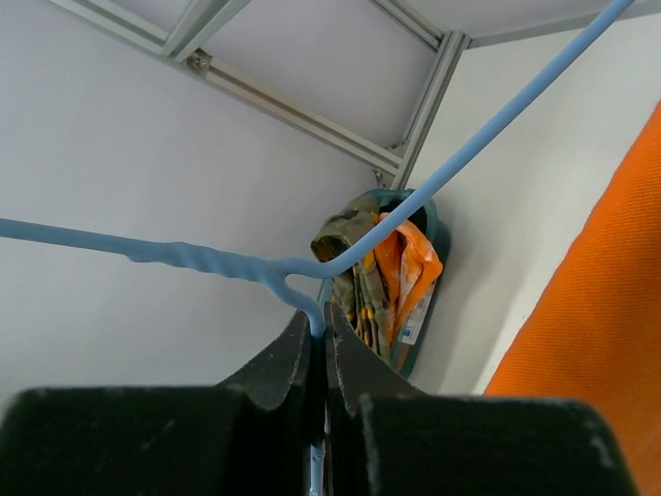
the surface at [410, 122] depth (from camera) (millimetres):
854
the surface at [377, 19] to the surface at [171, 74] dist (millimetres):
410
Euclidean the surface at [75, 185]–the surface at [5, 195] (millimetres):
90
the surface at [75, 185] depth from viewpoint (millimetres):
618
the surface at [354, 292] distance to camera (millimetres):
622
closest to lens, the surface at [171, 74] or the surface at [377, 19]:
surface at [171, 74]
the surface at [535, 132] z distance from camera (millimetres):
611
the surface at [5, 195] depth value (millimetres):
579
